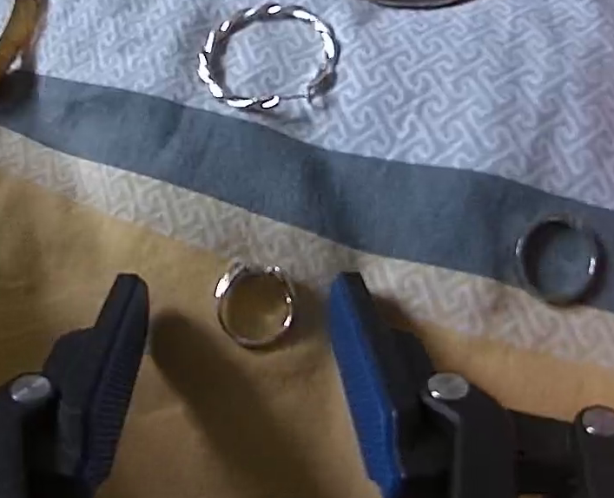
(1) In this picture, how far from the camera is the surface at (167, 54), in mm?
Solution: 150 mm.
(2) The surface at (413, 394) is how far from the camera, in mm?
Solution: 84 mm.
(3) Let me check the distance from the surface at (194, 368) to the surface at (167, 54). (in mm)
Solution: 93 mm.
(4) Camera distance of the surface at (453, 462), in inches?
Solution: 2.8 in.
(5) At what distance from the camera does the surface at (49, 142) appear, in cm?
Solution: 14.7 cm.
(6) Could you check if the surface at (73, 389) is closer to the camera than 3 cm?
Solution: No.
